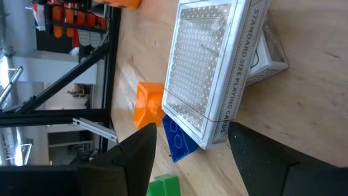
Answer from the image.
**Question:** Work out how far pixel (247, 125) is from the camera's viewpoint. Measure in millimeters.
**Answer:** around 105 millimeters

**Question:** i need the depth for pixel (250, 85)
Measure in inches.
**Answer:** around 4.0 inches

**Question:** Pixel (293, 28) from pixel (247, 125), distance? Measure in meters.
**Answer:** around 0.055 meters

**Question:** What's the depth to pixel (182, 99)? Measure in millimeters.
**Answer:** around 116 millimeters

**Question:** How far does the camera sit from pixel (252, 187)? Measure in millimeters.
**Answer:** around 79 millimeters

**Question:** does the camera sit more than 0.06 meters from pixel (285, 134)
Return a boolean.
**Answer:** true

